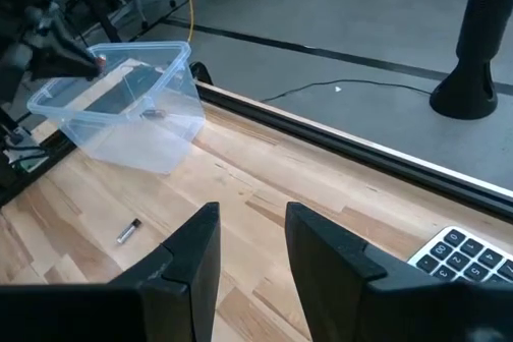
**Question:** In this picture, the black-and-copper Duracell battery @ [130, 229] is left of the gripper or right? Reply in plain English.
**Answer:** To grasp the black-and-copper Duracell battery @ [130, 229], the jaws have to slide left.

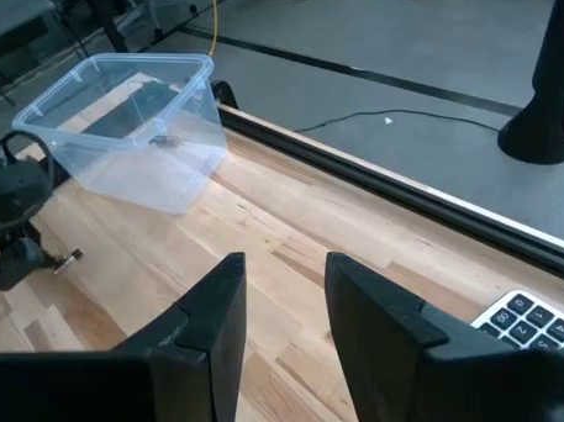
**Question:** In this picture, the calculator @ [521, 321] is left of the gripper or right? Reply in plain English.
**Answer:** To grasp the calculator @ [521, 321], the jaws have to slide right.

